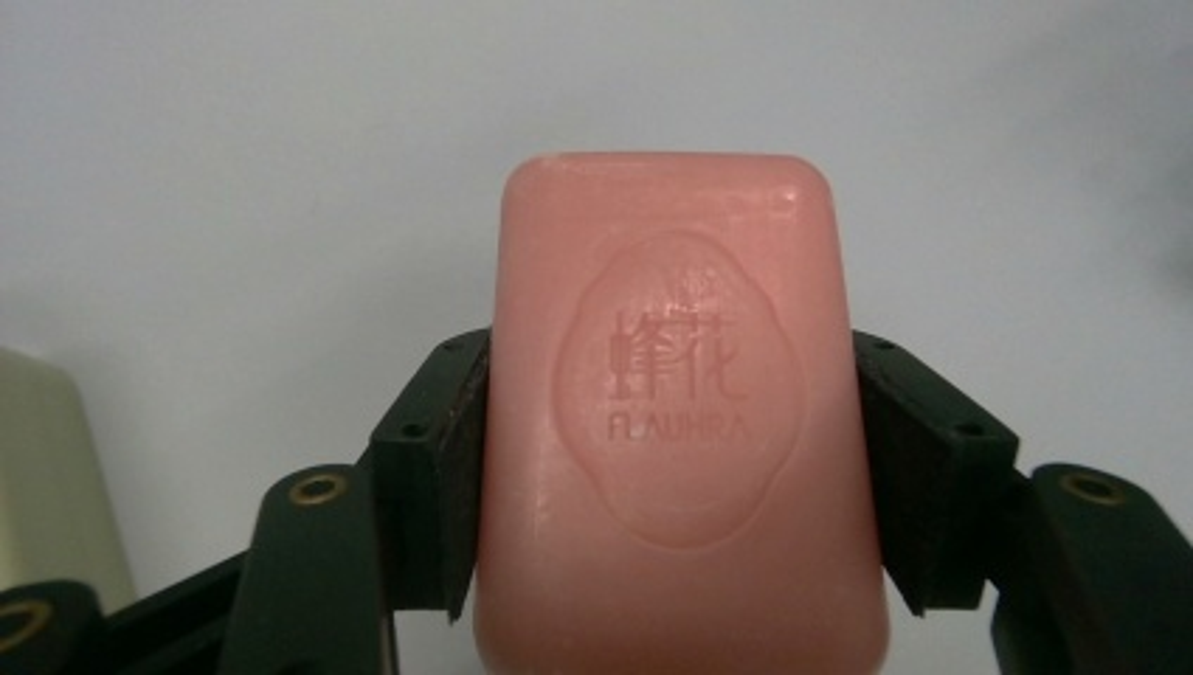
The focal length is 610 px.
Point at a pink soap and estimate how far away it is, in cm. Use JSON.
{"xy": [676, 423], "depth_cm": 6.9}
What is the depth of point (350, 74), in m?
0.210
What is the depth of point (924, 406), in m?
0.070
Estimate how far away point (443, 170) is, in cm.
19.5
